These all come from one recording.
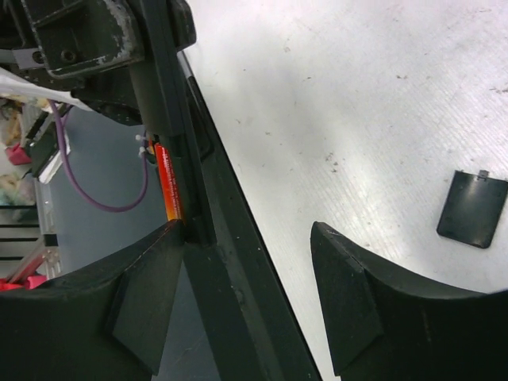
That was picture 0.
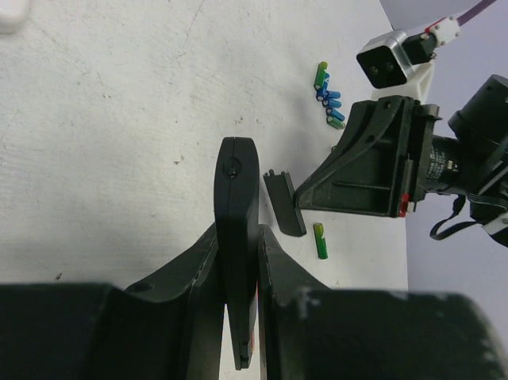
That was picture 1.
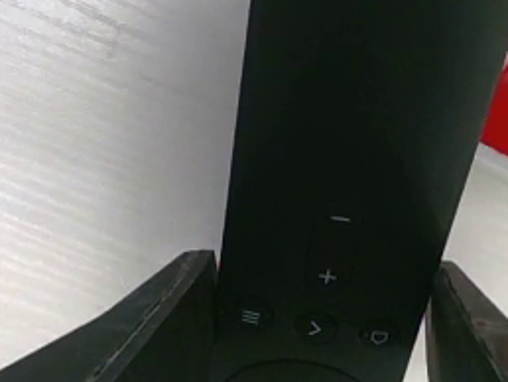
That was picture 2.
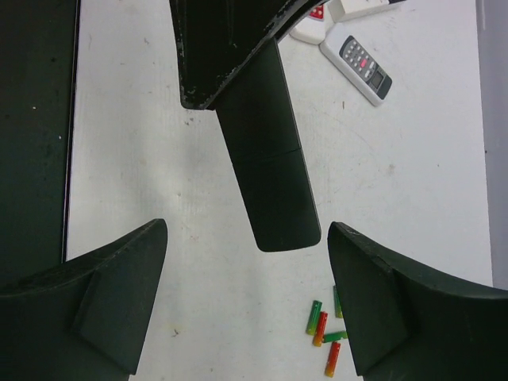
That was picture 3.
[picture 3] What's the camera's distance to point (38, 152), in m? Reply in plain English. 0.293 m or so.
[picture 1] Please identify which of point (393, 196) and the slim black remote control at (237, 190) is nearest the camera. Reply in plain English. Going with the slim black remote control at (237, 190).
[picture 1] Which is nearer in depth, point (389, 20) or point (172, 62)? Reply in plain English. Pretty sure it's point (172, 62).
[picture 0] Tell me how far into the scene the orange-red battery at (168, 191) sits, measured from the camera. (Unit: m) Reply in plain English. It's about 0.142 m away.
